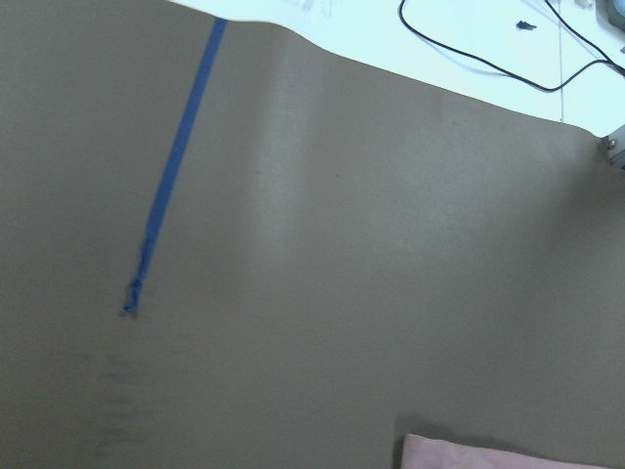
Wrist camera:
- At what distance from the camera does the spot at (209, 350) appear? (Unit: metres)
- 0.32 meters
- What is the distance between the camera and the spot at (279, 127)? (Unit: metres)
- 0.39 meters
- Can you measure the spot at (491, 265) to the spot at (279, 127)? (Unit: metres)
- 0.21 meters
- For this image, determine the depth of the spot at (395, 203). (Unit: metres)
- 0.39 meters
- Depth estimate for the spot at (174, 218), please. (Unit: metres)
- 0.35 meters
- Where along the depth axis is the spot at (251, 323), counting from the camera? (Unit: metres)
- 0.33 meters
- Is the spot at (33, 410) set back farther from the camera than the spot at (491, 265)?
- no
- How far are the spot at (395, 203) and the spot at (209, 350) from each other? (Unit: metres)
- 0.19 meters
